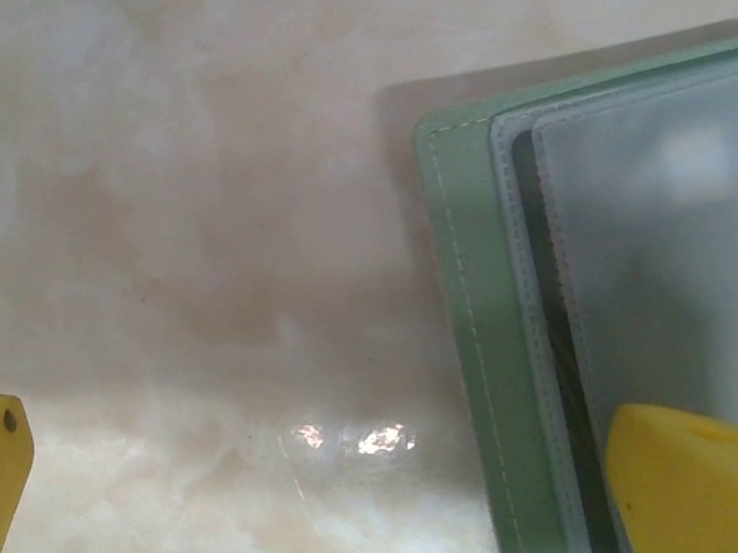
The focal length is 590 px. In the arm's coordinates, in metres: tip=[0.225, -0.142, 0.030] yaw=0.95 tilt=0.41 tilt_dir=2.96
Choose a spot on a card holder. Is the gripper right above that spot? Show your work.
Card holder: at (471, 344)
Where the gripper would land: (337, 383)
Error right in the image ≈ 0.025 m
Error up in the image ≈ 0.012 m
Image right, in the arm's axes = (cos(yaw), sin(yaw)) = (cos(0.95), sin(0.95)) = (0.582, 0.813)
Image up, in the arm's axes = (-sin(yaw), cos(yaw)) = (-0.813, 0.582)
Move = error right × image right + error up × image up = 0.025 × (0.582, 0.813) + 0.012 × (-0.813, 0.582) = (0.005, 0.027) m
Target = tip + move = (0.225, -0.142) + (0.005, 0.027) = (0.230, -0.115) m
Length of the move = √(0.005² + 0.027²) = 0.027 m
Lined up (within 0.02 m)? 0.027 ≥ 0.02, so no
